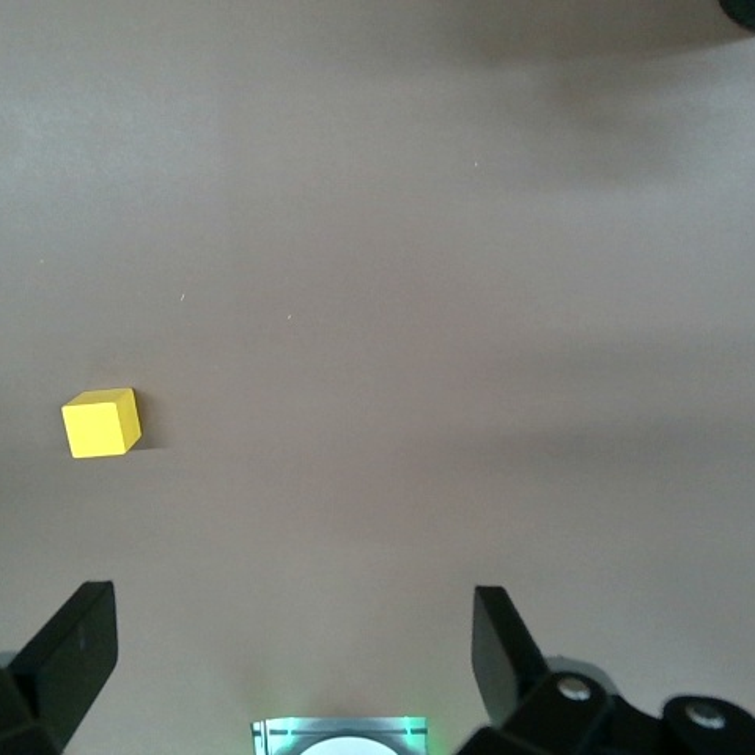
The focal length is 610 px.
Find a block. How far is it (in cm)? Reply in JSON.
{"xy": [101, 423], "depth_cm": 53.9}
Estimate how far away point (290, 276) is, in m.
0.550
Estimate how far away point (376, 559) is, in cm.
62.6
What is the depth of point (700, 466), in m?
0.592
